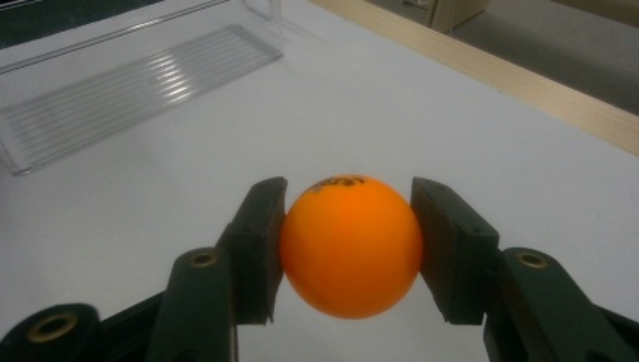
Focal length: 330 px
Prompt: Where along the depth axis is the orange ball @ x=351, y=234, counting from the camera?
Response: about 2.8 inches

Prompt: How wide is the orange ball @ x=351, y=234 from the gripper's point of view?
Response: about 1.3 inches

